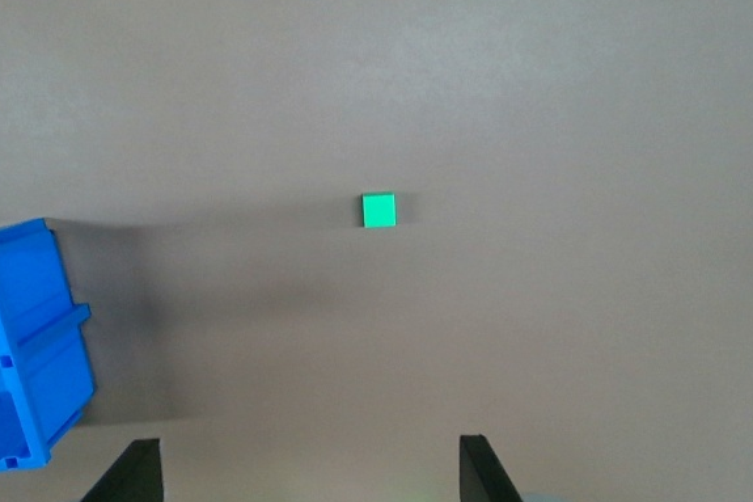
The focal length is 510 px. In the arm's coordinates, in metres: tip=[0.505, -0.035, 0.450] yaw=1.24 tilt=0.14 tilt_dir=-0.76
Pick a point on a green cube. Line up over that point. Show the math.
Green cube: pixel (376, 210)
Spot straight below the gripper: (354, 216)
Gap right in the picture ≈ 0.026 m
Gap up in the picture ≈ 0.011 m
Picture right, in the arm's axes = (cos(yaw), sin(yaw)) = (cos(1.24), sin(1.24)) = (0.325, 0.946)
Picture up, in the arm's axes = (-sin(yaw), cos(yaw)) = (-0.946, 0.325)
Move = gap right × picture right + gap up × picture up = 0.026 × (0.325, 0.946) + 0.011 × (-0.946, 0.325) = (-0.002, 0.028) m
Goal = tip + move = (0.505, -0.035) + (-0.002, 0.028) = (0.503, -0.007) m
Distance to move = √((-0.002)² + 0.028²) = 0.028 m
Lined up before moving (within 0.02 m)? 0.028 ≥ 0.02, so no
